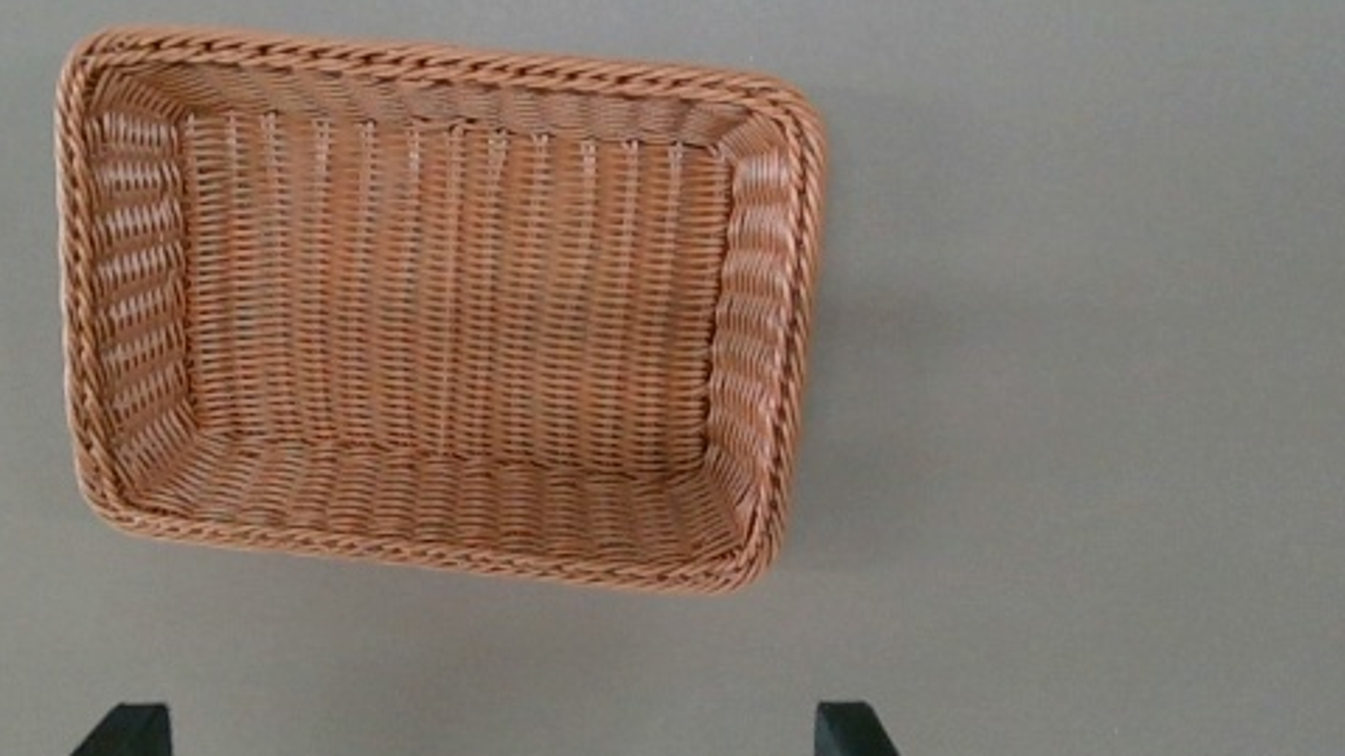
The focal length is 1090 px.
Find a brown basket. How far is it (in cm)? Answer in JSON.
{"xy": [428, 304], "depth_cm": 55.4}
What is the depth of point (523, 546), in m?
0.52
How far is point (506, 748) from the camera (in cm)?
61.3
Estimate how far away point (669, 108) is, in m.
0.49
